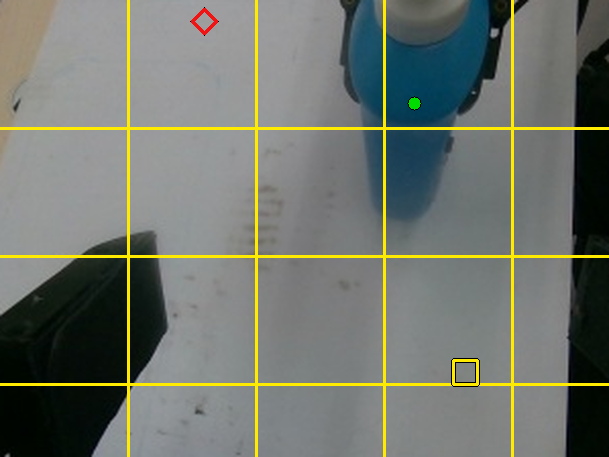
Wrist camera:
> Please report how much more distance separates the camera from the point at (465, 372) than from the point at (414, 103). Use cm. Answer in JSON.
{"estimate_cm": 14.0}
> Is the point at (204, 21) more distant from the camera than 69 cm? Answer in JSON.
{"estimate": false}
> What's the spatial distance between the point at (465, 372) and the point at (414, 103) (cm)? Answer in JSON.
{"estimate_cm": 21.7}
